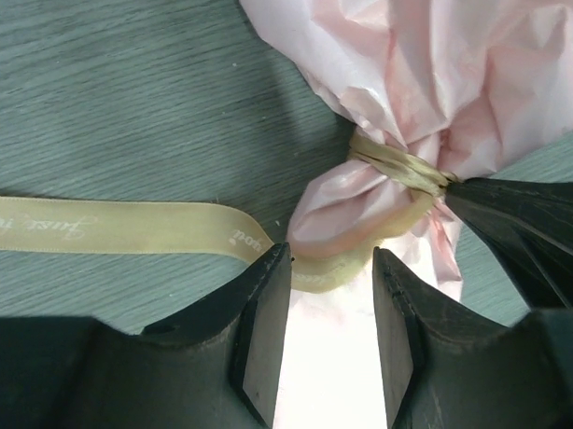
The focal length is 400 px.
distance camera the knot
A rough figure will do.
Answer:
about 17 centimeters
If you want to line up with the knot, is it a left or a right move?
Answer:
right
